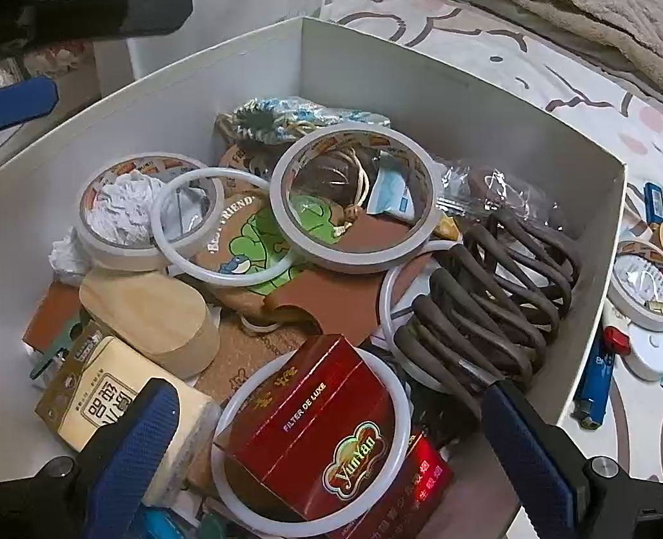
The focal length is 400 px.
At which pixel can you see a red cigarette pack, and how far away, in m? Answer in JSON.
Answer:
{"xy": [323, 425], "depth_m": 0.123}

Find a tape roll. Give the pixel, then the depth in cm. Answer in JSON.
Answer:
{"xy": [649, 286], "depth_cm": 25.9}

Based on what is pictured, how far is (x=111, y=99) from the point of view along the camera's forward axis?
0.189 m

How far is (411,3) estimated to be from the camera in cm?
60.2

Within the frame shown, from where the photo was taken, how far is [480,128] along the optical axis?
246 millimetres

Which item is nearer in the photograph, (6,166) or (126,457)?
(126,457)

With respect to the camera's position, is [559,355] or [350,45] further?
[350,45]

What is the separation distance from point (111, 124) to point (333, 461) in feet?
0.701

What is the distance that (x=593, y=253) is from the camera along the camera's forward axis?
0.568ft

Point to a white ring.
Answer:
(400,432)

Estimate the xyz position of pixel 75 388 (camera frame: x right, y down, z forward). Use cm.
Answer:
(-11.2, 5.2, 14.2)

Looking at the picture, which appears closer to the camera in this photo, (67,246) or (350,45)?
(67,246)

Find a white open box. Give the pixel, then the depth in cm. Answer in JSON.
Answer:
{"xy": [458, 89], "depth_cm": 23.8}

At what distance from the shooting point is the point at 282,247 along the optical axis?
0.213 metres

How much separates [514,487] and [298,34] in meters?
0.322

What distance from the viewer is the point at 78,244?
0.650ft

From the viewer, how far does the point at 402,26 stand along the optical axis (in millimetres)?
539

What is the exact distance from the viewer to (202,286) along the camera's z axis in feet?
0.669

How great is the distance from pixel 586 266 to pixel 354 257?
120 mm

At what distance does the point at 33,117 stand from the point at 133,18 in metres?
0.109

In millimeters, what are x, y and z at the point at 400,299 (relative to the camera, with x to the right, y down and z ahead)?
(34, 15, 196)
